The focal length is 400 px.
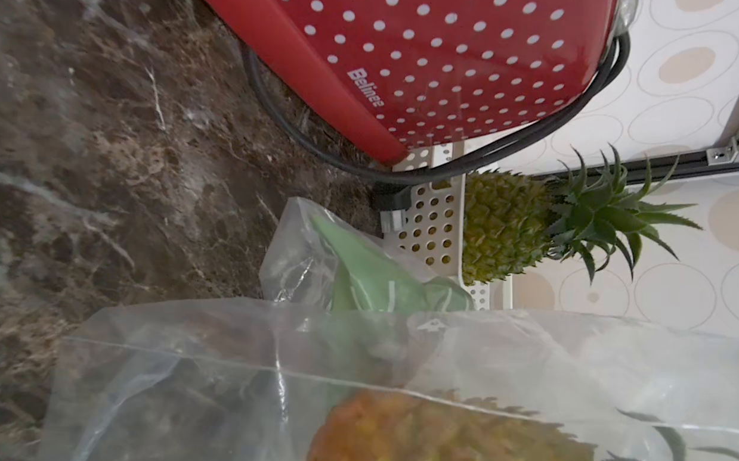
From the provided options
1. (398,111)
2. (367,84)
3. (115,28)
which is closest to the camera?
(115,28)

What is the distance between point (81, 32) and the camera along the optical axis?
0.157 meters

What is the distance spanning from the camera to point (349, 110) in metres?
0.293

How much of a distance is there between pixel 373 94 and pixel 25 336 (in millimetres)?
228

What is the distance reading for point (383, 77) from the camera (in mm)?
264

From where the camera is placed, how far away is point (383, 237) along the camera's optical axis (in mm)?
403

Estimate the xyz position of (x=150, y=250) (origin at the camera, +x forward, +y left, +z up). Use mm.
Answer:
(172, 97, -9)

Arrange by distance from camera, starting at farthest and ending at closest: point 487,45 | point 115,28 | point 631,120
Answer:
point 631,120
point 487,45
point 115,28

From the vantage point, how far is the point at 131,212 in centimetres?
16.6

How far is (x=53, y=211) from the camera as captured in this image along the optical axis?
13.9 centimetres

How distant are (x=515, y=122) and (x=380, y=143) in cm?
10.7

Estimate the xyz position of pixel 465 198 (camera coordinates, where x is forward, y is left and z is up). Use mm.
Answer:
(390, -90, 27)

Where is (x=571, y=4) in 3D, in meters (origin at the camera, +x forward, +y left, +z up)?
(0.214, -0.100, 0.104)

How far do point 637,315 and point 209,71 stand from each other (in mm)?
733

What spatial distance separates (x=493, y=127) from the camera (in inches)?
13.14

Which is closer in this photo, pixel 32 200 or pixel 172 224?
pixel 32 200

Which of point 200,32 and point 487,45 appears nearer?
point 200,32

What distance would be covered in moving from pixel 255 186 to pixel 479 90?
0.521ft

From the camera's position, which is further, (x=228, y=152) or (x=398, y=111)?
(x=398, y=111)

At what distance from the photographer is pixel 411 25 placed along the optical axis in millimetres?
222

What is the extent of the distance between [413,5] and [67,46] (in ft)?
0.499

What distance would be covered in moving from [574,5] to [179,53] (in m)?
0.197

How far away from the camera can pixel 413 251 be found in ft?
1.242
